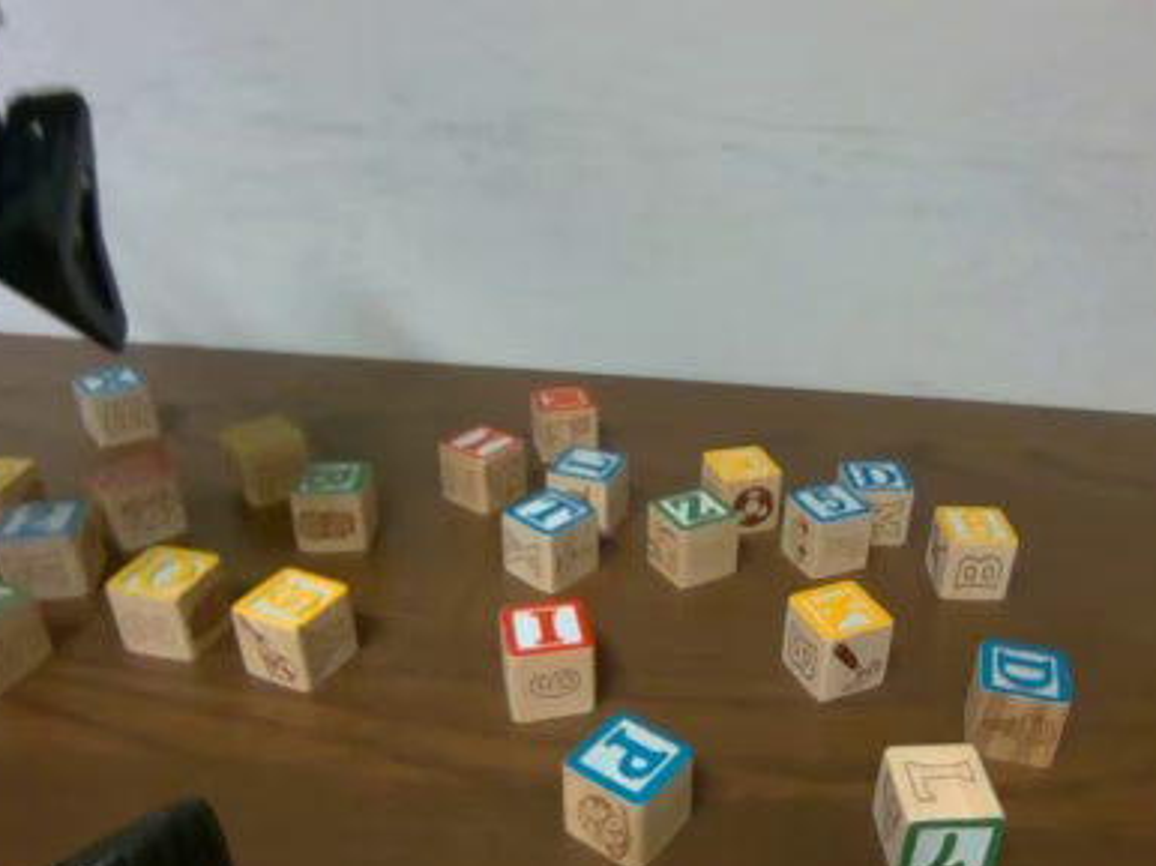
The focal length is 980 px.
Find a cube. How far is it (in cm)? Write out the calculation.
Pixel: (633, 762)
Endpoints: (593, 850), (658, 728)
Size in the image = √((658 − 593)² + (850 − 728)²) = 138 px
Physical size ≈ 4.2 cm
Distance = focal length × physical size ÷ size in the image = 980 × 4.2 ÷ 138 = 29.8 cm
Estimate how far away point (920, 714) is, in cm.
36.5
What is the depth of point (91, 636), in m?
0.375
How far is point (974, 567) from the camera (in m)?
0.423
